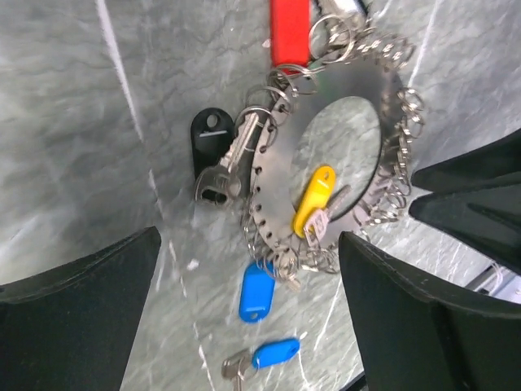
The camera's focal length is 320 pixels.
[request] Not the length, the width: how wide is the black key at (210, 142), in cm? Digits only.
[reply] 2.1
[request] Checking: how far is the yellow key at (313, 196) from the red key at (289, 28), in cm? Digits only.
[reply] 9.7
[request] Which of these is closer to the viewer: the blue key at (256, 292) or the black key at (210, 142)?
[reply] black key
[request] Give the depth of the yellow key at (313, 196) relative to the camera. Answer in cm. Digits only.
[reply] 20.3
